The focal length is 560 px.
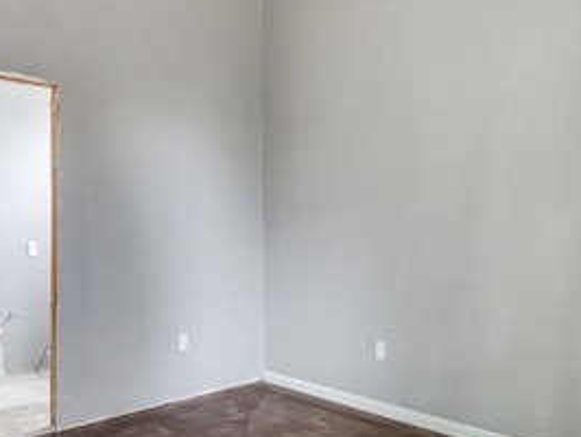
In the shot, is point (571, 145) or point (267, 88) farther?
point (267, 88)

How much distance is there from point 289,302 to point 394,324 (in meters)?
0.92

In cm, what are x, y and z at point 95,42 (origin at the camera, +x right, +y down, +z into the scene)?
(-124, -109, 351)

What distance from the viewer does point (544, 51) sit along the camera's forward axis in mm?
3116

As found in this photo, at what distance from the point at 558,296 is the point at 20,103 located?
4.32m

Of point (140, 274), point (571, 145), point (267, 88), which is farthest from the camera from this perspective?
point (267, 88)

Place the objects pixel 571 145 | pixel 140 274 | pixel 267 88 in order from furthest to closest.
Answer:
pixel 267 88 → pixel 140 274 → pixel 571 145

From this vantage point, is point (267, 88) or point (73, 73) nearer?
point (73, 73)

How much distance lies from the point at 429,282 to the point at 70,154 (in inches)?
91.4

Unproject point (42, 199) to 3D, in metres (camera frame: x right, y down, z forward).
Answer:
(-2.13, -0.15, 4.64)

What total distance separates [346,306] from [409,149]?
3.73ft

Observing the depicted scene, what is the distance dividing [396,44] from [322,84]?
626mm

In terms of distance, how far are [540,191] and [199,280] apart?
2.26 m

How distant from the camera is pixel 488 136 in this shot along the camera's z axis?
3.30 m

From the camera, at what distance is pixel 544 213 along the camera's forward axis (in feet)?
10.1

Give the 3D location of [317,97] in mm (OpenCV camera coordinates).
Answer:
(166, -855, 4176)

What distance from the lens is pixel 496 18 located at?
10.8 feet

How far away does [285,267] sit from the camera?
4341 mm

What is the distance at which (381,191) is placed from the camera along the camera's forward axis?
12.4 feet

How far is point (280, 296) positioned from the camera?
4.37 m

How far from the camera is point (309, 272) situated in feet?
13.7

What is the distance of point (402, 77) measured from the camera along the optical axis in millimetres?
3695
